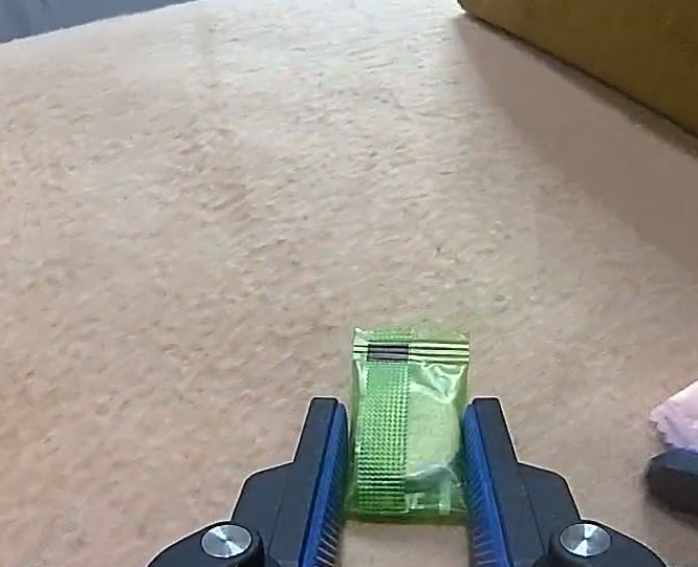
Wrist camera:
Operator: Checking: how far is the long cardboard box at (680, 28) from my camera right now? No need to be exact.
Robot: 162 millimetres
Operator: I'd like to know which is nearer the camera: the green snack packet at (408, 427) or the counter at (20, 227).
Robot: The green snack packet
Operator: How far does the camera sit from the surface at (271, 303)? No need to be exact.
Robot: 141 millimetres
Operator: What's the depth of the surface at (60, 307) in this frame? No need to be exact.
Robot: 136 millimetres
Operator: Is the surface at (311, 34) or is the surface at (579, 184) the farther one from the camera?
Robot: The surface at (311, 34)
